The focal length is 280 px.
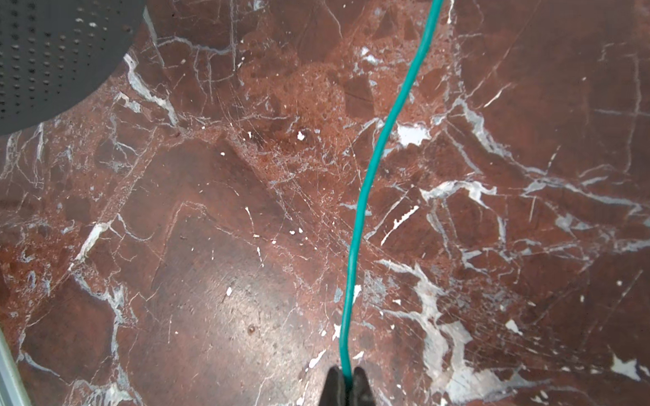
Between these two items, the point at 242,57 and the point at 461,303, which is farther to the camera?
the point at 242,57

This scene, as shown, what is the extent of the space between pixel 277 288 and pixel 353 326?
5.6 cm

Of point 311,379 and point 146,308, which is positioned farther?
point 146,308

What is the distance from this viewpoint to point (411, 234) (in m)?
0.17

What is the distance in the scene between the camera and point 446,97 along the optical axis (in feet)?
0.60

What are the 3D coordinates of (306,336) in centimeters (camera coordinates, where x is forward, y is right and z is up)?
(17.5, -1.1, -7.9)

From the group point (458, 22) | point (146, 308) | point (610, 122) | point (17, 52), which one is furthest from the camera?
point (146, 308)

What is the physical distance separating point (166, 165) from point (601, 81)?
30.2cm

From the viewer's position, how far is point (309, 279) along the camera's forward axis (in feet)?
0.60

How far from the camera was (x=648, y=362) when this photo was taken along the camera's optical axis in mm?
122

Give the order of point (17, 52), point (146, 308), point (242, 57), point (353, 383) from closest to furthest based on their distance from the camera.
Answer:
1. point (353, 383)
2. point (17, 52)
3. point (146, 308)
4. point (242, 57)

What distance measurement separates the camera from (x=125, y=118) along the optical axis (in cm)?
27.0

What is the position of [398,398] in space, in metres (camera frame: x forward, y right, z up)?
(0.152, 0.041, -0.103)

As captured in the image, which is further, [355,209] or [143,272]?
[143,272]

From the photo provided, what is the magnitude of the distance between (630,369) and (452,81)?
172 millimetres

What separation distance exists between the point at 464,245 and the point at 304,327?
0.11 meters

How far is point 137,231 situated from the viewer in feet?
0.78

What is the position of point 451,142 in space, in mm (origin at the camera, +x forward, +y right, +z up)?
(174, 80, 35)

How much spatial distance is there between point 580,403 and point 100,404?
12.02 inches

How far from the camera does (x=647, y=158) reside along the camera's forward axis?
14.0 cm

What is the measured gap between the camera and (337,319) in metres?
0.17

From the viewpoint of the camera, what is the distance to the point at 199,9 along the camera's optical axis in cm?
27.1

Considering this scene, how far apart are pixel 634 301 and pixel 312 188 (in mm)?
184
